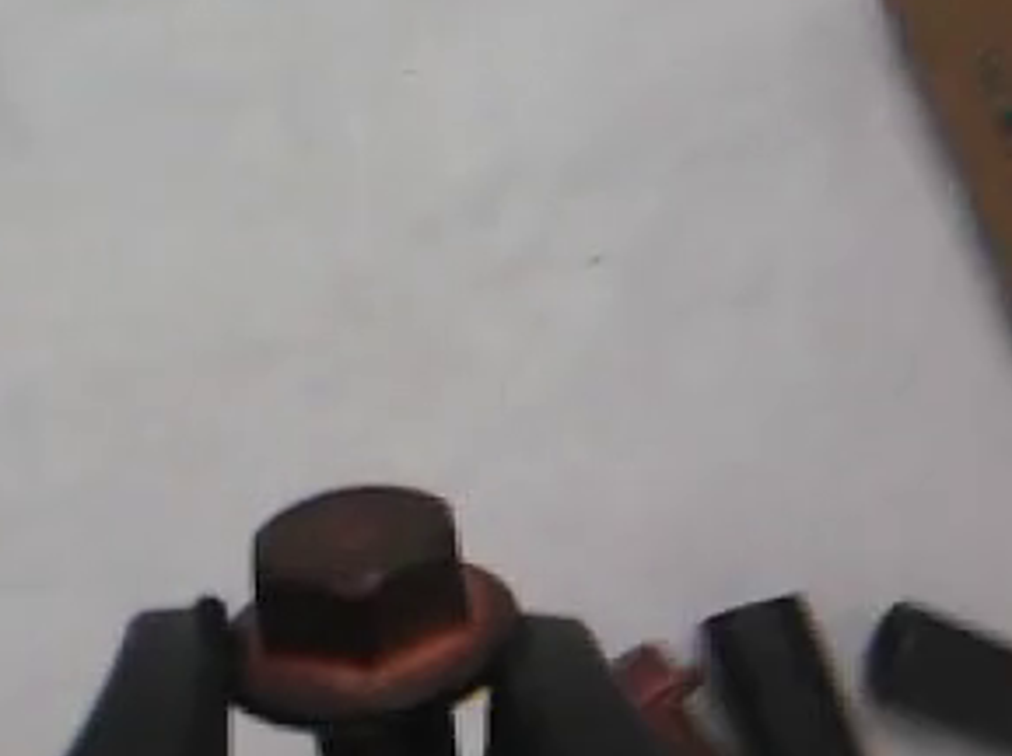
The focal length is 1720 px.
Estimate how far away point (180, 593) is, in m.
0.289
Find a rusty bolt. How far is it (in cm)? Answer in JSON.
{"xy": [358, 575], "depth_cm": 10.9}
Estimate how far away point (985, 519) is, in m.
0.300
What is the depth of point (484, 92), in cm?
32.4
